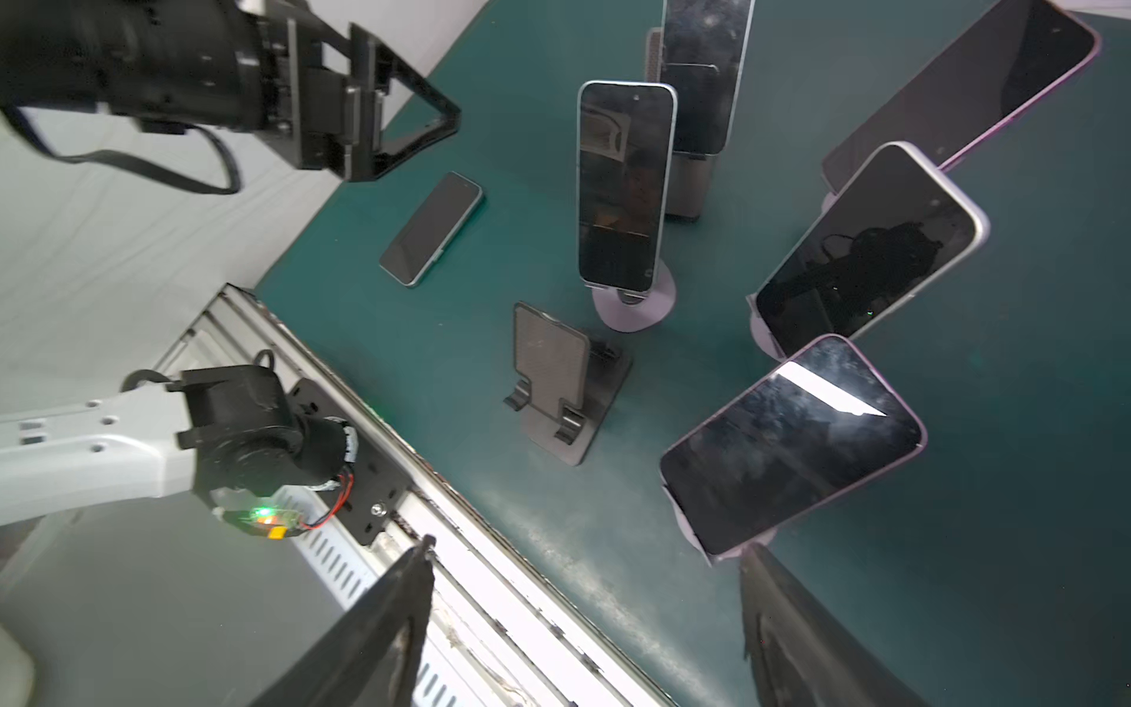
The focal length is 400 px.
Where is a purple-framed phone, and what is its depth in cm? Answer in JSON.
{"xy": [1027, 45], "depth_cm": 25.4}
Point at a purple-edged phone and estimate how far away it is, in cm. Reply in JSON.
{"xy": [819, 428], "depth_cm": 22.5}
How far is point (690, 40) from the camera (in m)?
0.334
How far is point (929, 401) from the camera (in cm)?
31.8
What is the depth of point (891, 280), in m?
0.231
